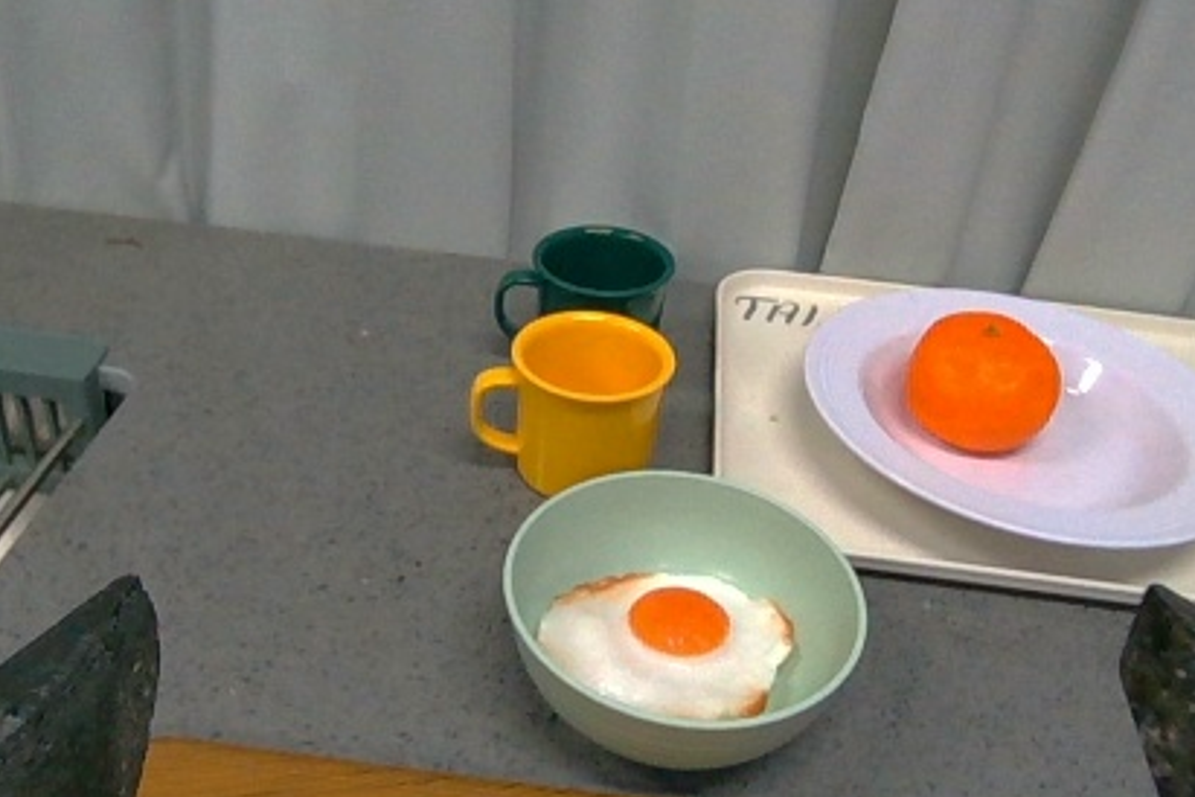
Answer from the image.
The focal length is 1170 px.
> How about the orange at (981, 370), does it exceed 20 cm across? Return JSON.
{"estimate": false}
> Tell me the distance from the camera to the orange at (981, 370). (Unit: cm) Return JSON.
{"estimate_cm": 57.5}
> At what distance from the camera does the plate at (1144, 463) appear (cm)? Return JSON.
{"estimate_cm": 60.7}
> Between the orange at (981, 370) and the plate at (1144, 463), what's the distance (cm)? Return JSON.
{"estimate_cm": 11.5}
